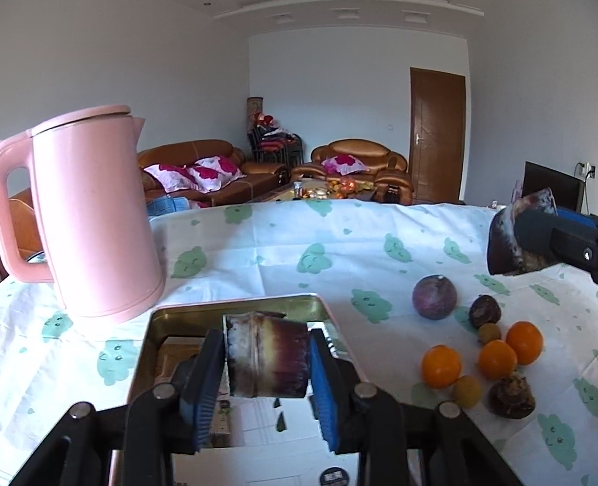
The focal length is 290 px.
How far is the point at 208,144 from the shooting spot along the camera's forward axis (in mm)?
3239

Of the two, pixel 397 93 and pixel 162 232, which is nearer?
pixel 162 232

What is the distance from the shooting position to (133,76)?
2.205m

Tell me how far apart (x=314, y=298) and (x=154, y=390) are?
0.612 feet

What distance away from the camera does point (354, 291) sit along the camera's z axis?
1.121ft

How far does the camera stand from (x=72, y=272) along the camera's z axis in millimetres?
226

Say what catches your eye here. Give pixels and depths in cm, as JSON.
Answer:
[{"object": "purple round fruit", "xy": [434, 297], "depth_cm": 27.2}, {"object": "gold metal tin", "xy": [180, 319], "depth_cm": 23.3}, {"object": "pink kettle", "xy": [101, 216], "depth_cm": 22.9}, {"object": "printed box", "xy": [269, 482], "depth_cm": 12.7}]

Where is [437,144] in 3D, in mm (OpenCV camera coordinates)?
(2126, -1518, 3806)

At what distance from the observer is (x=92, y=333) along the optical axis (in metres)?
0.235

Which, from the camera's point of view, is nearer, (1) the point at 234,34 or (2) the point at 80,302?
(2) the point at 80,302

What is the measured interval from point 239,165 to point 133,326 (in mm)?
3538

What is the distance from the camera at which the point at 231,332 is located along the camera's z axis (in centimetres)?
10.6

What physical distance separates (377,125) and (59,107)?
4015 mm

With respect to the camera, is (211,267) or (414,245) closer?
(211,267)

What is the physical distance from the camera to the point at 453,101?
3485 mm

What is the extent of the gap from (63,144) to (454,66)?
4.830 meters

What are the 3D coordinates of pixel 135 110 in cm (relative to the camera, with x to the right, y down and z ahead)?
(-161.8, -140.5, 235.6)

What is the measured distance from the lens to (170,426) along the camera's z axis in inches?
2.36
